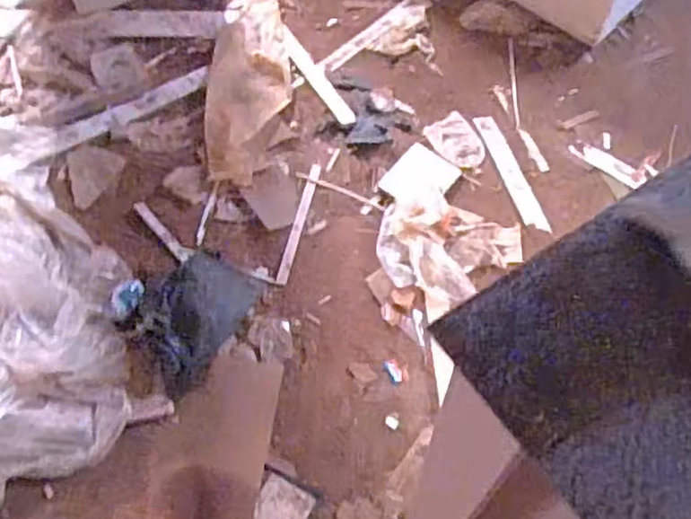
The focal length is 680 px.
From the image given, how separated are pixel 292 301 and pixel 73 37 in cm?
108.7

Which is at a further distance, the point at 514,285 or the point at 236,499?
the point at 236,499

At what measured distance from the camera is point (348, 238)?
5.474 feet

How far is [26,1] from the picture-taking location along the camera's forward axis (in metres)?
2.071

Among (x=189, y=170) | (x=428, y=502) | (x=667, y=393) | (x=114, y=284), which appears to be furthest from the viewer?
(x=189, y=170)

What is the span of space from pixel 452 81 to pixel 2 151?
123.2 cm

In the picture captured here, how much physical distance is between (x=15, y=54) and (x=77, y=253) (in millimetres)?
751

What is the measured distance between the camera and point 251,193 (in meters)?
1.692

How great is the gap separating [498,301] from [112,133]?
5.457 feet

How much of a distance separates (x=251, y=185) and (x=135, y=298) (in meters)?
0.404

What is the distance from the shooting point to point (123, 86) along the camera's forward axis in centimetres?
194.3

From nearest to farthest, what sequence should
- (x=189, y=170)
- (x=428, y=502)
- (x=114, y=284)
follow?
(x=428, y=502) < (x=114, y=284) < (x=189, y=170)

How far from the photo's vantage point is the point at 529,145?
6.029 ft

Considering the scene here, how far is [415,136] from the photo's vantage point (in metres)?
1.825

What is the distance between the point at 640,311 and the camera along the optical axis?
16.18 inches

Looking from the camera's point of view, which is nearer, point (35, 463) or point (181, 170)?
point (35, 463)

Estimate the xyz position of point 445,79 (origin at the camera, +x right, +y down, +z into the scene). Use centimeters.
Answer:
(28.8, -51.9, 197.2)

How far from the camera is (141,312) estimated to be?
4.860 feet

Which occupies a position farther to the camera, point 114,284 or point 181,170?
point 181,170

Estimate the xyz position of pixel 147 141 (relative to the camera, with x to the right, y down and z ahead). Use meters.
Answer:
(-0.538, -0.321, 1.861)

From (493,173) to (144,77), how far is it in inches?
40.27

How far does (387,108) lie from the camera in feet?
6.041

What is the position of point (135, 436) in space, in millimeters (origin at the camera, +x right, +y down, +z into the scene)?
(-430, 363, 1403)
